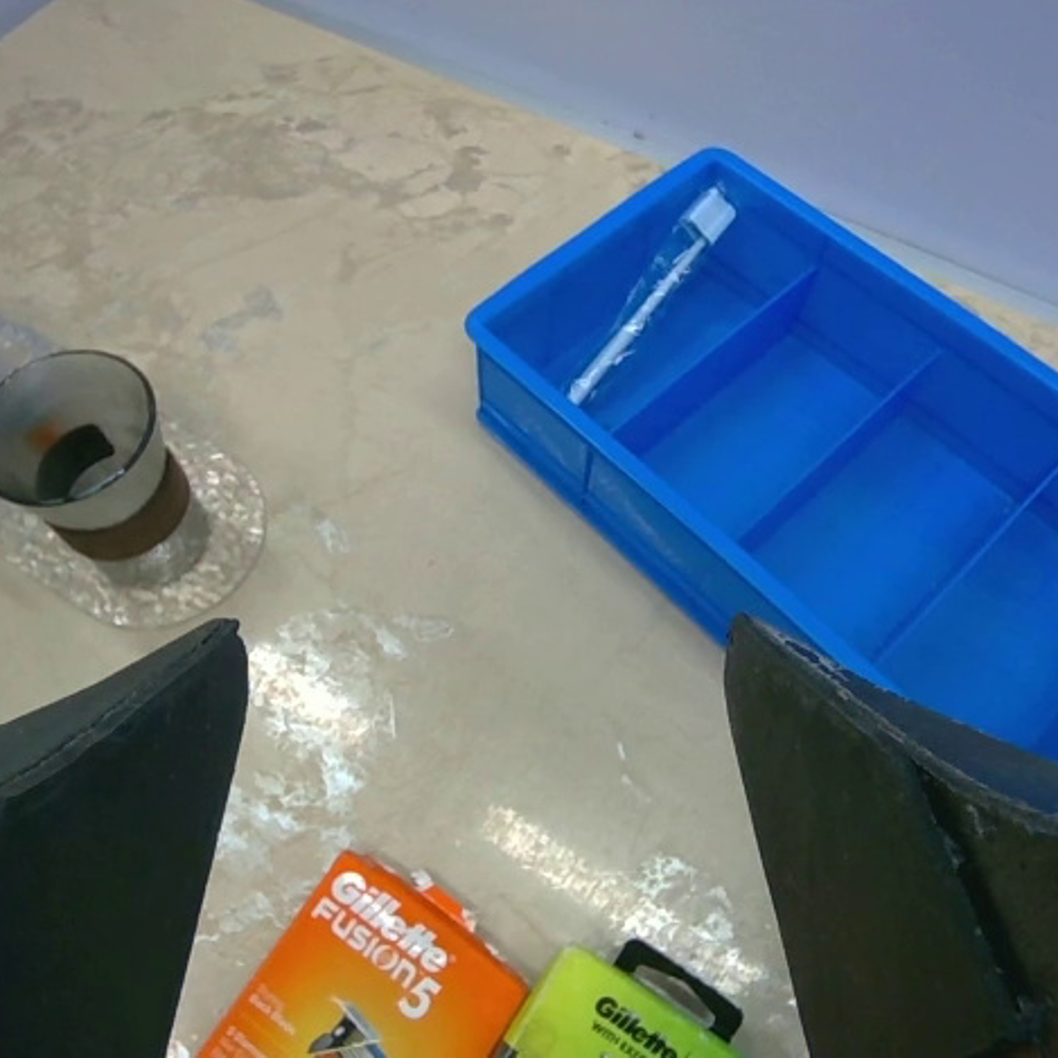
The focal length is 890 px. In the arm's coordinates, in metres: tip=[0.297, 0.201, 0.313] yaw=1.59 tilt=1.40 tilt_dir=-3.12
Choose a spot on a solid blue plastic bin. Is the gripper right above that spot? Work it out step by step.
Solid blue plastic bin: at (817, 499)
Where the gripper would land: (504, 894)
Error right in the picture ~ 0.176 m
Error up in the picture ~ 0.204 m
Picture right, in the arm's axes = (cos(yaw), sin(yaw)) = (cos(1.59), sin(1.59)) = (-0.019, 1.000)
Picture up, in the arm's axes = (-sin(yaw), cos(yaw)) = (-1.000, -0.019)
Move = error right * picture right + error up * picture up = 0.176 * (-0.019, 1.000) + 0.204 * (-1.000, -0.019) = (-0.207, 0.172) m
Target = tip + move = (0.297, 0.201) + (-0.207, 0.172) = (0.090, 0.373) m
Distance to move = sqrt((-0.207)**2 + 0.172**2) = 0.269 m
Lined up (within 0.02 m)? 0.269 >= 0.02, so no
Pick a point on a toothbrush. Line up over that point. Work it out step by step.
Toothbrush: at (711, 213)
Where the gripper would land: (504, 894)
Error right in the picture ~ 0.121 m
Error up in the picture ~ 0.351 m
Picture right, in the arm's axes = (cos(yaw), sin(yaw)) = (cos(1.59), sin(1.59)) = (-0.019, 1.000)
Picture up, in the arm's axes = (-sin(yaw), cos(yaw)) = (-1.000, -0.019)
Move = error right * picture right + error up * picture up = 0.121 * (-0.019, 1.000) + 0.351 * (-1.000, -0.019) = (-0.353, 0.114) m
Target = tip + move = (0.297, 0.201) + (-0.353, 0.114) = (-0.056, 0.315) m
Distance to move = sqrt((-0.353)**2 + 0.114**2) = 0.371 m
Already lined up (within 0.02 m)? 0.371 >= 0.02, so no
